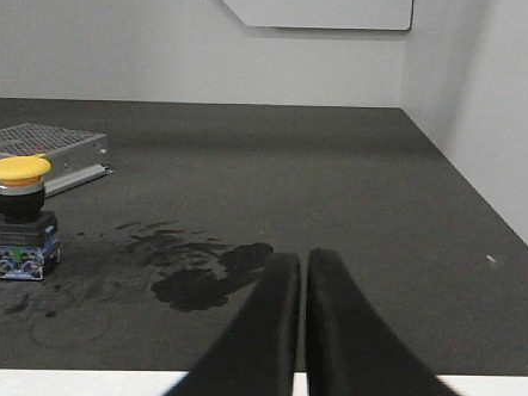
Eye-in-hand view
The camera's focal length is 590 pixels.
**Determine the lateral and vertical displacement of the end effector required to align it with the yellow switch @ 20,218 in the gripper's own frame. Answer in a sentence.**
You'd move 17.8 cm to the left and 11.0 cm down.

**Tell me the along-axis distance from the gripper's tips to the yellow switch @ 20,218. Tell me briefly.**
About 24.1 cm along the axis.

